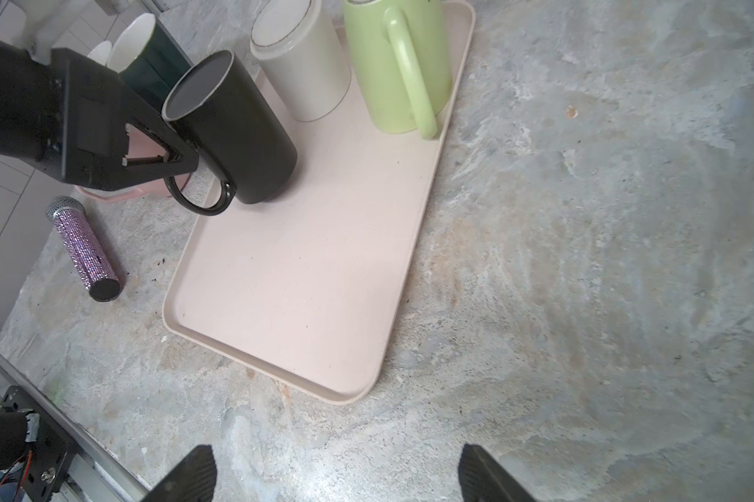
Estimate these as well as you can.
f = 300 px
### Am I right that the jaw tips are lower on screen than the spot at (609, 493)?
No.

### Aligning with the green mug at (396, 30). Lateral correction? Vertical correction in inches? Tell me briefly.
Slide 1.9 inches right and 5.7 inches up.

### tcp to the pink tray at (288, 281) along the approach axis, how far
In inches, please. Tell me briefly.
Close to 8.3 inches.

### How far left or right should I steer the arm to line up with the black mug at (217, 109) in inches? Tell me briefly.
It comes to 3.6 inches left.

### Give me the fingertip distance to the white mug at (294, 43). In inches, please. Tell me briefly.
About 12.8 inches.

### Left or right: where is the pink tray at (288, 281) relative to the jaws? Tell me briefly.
I'm going with left.

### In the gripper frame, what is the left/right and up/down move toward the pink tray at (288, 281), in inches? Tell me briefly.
Shift 1.6 inches left and 1.6 inches down.

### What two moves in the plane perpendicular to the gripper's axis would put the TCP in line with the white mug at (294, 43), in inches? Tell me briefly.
Move 1.3 inches left and 6.0 inches up.

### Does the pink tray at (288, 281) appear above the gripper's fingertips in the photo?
Yes.

